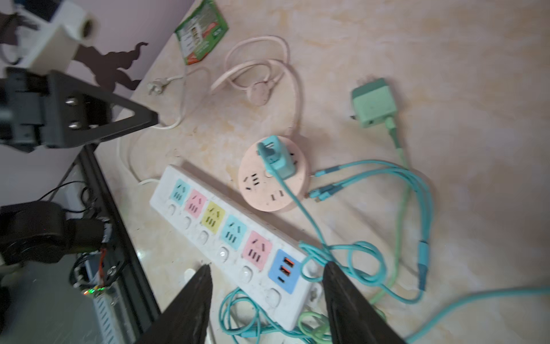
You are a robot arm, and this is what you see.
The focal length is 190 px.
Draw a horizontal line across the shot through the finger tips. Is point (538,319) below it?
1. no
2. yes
2
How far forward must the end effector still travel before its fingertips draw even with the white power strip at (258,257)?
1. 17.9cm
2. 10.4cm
2
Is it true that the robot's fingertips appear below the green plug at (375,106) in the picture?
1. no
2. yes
2
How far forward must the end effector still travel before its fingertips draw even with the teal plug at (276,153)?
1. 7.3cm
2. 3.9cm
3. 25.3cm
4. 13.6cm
4
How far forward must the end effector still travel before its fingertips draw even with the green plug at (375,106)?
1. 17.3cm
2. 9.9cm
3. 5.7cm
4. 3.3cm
1
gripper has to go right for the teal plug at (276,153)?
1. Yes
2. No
1
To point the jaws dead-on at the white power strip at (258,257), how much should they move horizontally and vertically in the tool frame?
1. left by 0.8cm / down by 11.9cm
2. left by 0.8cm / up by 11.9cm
1
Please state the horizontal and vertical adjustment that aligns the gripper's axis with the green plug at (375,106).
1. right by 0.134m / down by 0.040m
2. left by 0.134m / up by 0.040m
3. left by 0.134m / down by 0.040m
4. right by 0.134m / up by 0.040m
4
